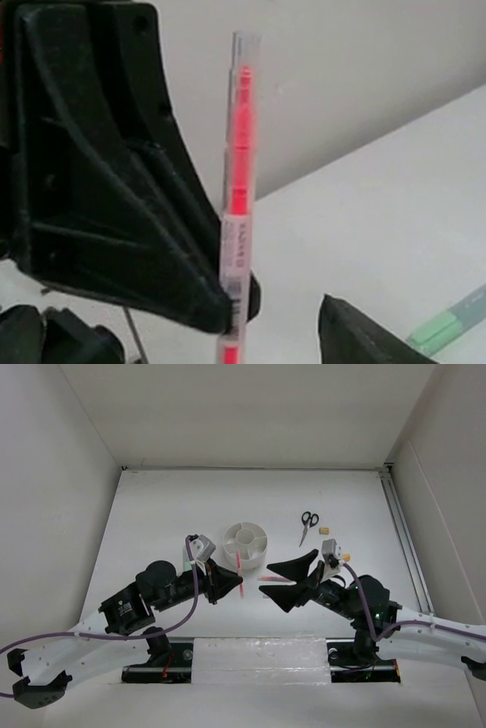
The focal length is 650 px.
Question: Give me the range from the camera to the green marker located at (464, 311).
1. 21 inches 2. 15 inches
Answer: 1

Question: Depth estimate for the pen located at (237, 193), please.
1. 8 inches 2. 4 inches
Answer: 1

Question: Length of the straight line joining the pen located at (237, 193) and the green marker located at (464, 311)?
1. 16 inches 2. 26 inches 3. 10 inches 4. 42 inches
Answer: 1

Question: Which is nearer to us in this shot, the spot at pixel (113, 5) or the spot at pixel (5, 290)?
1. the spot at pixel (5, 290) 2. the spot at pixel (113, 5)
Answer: 2

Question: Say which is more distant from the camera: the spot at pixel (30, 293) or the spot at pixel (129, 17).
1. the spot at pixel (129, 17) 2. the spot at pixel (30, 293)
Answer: 2

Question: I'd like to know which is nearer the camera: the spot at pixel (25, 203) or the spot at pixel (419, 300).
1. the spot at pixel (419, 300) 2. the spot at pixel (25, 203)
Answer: 2

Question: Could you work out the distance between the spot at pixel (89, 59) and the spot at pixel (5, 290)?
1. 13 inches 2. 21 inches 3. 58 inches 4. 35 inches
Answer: 1

